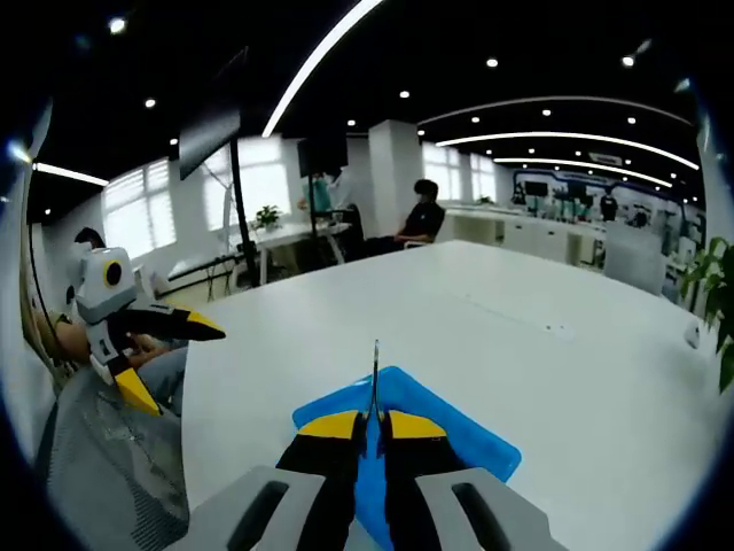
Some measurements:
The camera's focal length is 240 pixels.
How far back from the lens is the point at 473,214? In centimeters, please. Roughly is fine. 301 centimeters
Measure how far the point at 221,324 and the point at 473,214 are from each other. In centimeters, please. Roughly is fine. 330 centimeters
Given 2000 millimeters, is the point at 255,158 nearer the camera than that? No
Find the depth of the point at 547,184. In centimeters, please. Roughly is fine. 345 centimeters
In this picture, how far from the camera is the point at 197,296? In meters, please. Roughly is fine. 2.77 meters
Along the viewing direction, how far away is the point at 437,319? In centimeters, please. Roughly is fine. 44 centimeters
